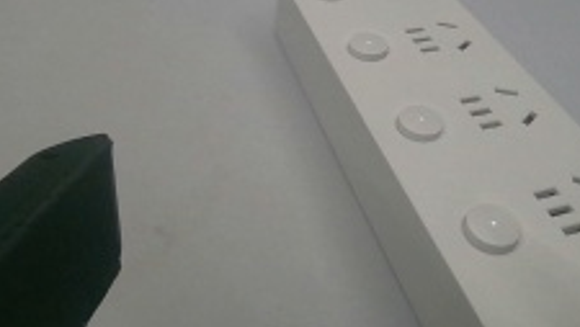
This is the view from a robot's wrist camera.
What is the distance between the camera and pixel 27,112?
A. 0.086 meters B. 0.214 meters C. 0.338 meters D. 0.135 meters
B

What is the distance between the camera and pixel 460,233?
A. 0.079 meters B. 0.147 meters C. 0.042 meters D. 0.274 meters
B

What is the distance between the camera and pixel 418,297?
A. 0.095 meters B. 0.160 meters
B

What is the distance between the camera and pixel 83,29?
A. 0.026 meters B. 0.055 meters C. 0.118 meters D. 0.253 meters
D

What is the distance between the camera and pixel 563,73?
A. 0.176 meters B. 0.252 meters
B

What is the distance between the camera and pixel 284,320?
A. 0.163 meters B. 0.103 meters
A

